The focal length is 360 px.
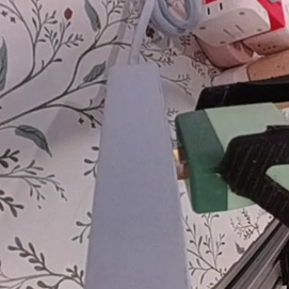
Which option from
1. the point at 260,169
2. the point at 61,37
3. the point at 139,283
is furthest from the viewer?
the point at 61,37

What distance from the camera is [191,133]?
0.448ft

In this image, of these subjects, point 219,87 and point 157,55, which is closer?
point 219,87

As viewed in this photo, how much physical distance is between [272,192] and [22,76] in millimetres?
149

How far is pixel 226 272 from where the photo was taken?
34.6cm

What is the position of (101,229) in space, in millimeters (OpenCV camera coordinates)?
(-12, 23, 97)

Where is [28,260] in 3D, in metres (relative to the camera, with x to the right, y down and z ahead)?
(-0.062, 0.062, 0.180)

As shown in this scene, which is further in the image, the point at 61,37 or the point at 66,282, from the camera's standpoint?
the point at 61,37

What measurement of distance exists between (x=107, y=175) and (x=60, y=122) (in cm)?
10.8

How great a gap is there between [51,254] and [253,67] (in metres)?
0.289

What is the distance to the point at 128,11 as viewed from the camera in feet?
0.940

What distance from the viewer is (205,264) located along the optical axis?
1.036ft

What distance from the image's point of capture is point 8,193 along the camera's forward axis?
17.9 centimetres

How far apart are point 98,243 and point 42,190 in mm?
112

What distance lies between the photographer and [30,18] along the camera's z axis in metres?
0.207

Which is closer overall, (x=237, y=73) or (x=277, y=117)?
(x=277, y=117)

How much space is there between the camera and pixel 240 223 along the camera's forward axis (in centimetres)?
38.6

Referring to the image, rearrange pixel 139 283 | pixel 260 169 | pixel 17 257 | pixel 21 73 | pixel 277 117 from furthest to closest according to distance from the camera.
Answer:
1. pixel 21 73
2. pixel 17 257
3. pixel 277 117
4. pixel 260 169
5. pixel 139 283

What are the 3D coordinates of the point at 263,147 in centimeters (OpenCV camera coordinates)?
(3.8, 0.1, 11.2)

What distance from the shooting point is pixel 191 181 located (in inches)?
5.03

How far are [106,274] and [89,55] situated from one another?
0.186 m

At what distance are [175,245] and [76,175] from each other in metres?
0.136

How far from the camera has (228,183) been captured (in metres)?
0.119
